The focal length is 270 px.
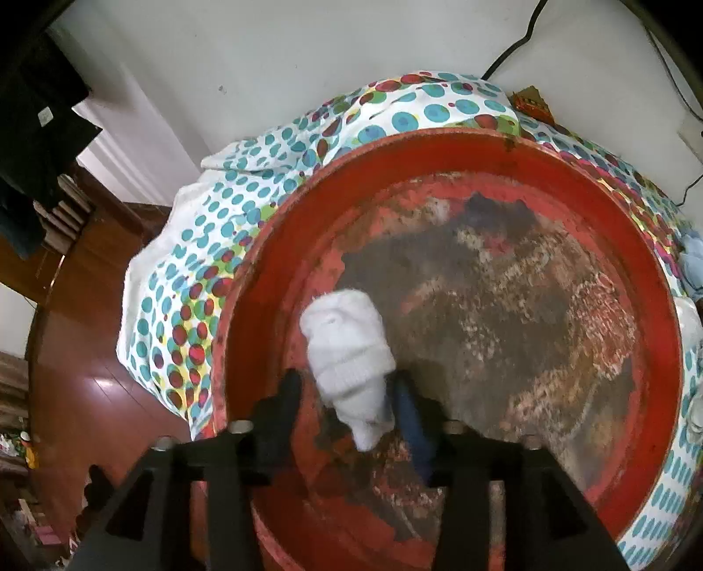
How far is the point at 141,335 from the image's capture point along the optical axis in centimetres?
31.0

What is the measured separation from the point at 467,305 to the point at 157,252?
46.7 centimetres

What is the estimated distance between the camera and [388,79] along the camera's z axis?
0.22 metres

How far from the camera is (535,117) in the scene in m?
0.21

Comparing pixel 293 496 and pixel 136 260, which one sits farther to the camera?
pixel 136 260

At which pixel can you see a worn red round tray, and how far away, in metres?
(246, 281), 0.133 metres

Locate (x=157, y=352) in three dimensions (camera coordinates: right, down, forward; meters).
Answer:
(-0.255, 0.067, 0.293)

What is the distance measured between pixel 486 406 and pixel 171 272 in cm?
40.8

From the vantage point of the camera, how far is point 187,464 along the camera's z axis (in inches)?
2.44

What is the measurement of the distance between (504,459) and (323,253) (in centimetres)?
15.2

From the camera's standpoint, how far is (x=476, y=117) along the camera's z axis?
7.28 inches

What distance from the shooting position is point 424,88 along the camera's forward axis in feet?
0.65

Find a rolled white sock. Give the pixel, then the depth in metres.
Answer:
(347, 347), 0.104 metres

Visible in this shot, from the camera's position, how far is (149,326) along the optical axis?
1.021ft

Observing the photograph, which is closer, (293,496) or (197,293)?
(293,496)

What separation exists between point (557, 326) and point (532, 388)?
46 millimetres

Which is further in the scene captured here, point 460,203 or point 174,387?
point 174,387

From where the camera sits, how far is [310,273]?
171 mm

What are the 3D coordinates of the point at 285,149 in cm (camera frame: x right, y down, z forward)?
(-9.5, -23.6, 36.0)
